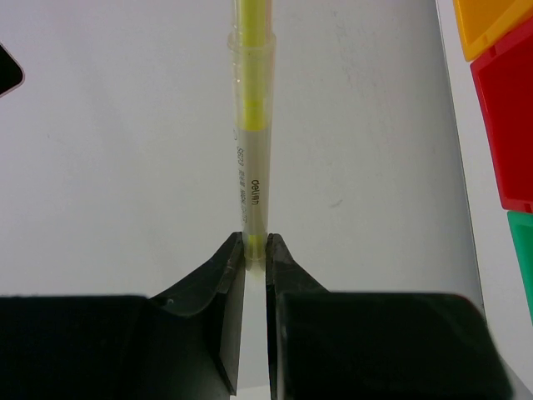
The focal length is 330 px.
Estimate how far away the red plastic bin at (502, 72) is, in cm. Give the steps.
Physical size ≈ 11.8 cm
Edge pixels: (501, 38), (501, 203)
Size in the image = 203 - 38 = 165 px
Distance = focal length * physical size / size in the image = 330 * 11.8 / 165 = 23.6 cm
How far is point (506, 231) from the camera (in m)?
0.415
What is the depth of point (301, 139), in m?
0.584
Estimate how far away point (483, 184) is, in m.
0.445
